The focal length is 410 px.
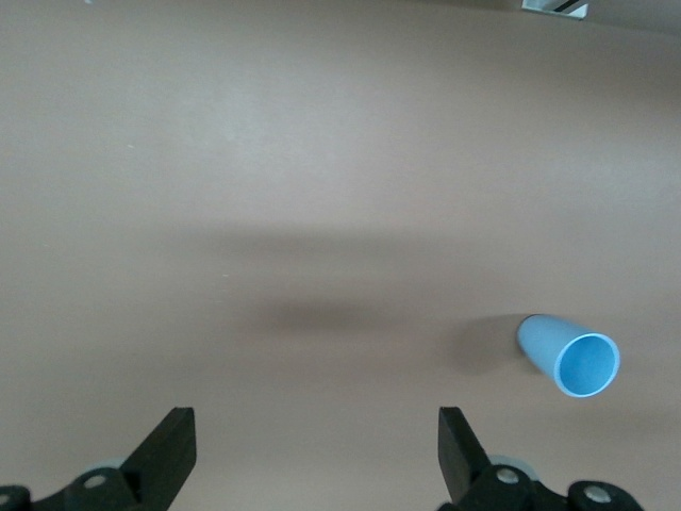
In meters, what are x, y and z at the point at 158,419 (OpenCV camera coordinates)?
(-0.232, 0.200, 0.511)

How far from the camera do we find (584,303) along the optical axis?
0.555 m

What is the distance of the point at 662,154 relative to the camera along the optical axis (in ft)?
1.739

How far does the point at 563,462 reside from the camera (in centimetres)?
59.3

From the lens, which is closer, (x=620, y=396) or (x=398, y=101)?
(x=398, y=101)

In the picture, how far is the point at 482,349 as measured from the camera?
547 mm

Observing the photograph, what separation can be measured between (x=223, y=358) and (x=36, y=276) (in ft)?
0.759

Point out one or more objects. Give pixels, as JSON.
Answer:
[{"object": "blue cup", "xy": [570, 358]}]

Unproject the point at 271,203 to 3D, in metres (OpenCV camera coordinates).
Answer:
(-0.084, -0.066, 0.483)

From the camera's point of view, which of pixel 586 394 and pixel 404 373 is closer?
pixel 586 394

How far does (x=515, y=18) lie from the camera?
47.6 cm

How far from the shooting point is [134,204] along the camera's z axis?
0.466m

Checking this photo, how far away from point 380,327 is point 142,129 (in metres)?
0.362

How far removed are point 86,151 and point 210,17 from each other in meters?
0.199

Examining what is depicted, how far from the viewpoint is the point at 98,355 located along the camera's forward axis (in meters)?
0.491

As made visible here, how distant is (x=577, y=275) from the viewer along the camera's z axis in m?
0.546

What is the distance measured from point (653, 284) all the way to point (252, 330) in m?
0.544

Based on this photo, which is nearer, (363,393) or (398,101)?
(398,101)
